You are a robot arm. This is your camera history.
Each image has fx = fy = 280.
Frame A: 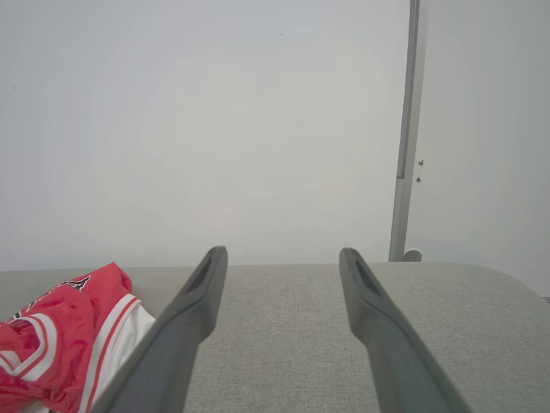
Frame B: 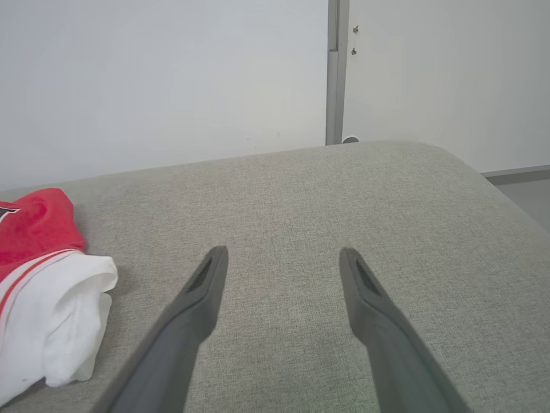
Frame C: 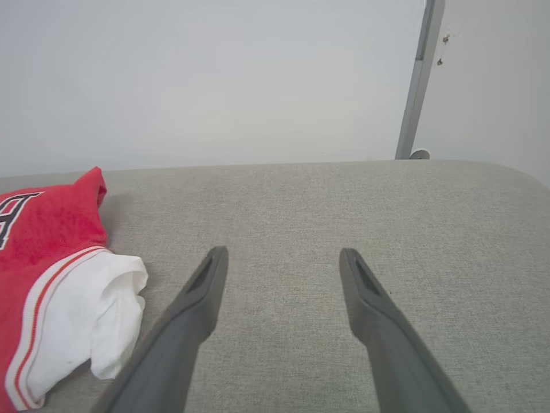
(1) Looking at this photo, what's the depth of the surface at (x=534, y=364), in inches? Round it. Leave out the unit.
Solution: 7
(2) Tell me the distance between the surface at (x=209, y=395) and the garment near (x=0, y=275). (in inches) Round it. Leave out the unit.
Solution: 7
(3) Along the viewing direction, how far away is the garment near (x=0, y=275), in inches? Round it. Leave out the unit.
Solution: 8
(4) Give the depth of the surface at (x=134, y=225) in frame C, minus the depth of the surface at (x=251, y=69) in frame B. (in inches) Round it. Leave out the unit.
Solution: -7
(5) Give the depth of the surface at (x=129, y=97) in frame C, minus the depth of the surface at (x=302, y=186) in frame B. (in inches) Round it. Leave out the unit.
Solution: 8
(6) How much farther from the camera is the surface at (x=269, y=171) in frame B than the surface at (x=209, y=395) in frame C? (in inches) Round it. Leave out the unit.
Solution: 7
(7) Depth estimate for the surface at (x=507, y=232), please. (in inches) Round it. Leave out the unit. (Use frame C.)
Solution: 11
